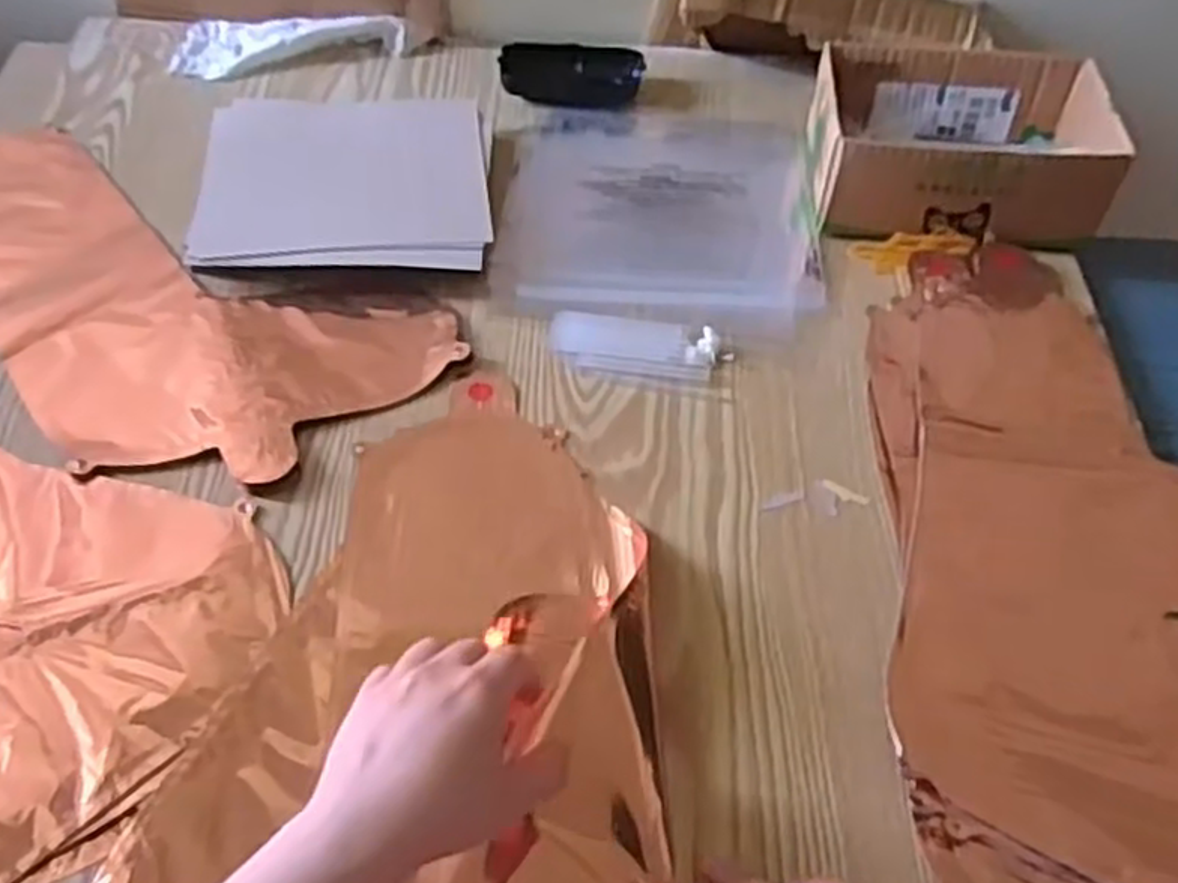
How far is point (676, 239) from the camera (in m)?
0.731
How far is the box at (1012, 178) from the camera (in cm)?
71.1
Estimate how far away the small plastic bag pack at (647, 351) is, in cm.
64.4
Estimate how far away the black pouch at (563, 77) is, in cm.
83.4
